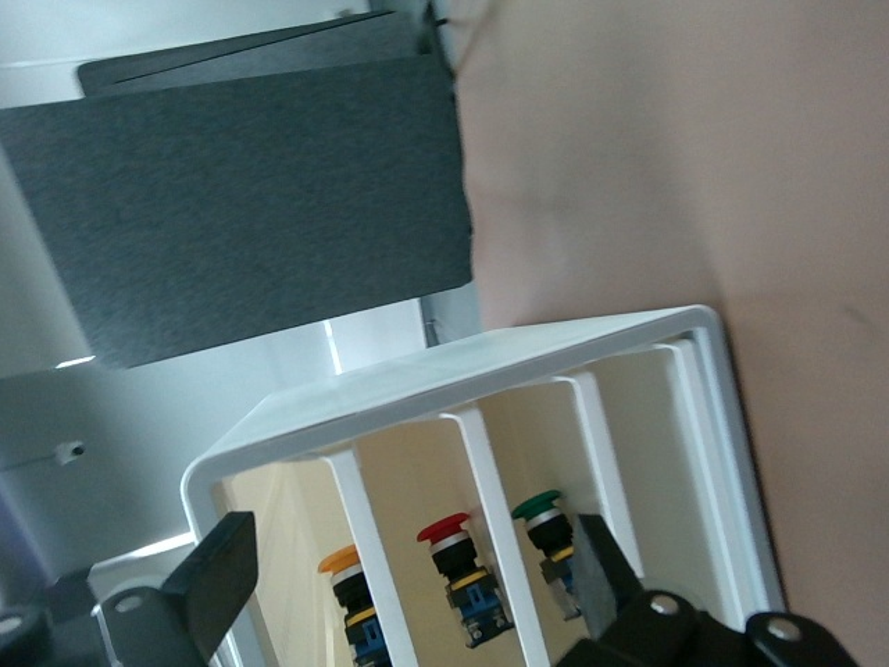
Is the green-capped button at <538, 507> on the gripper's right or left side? Right
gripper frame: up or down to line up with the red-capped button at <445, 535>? Down
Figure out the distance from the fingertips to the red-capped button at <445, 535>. 8.0 inches
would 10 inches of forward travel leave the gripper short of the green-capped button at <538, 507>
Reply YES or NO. NO
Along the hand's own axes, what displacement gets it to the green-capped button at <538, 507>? Right by 2.8 inches / down by 2.8 inches / forward by 7.9 inches
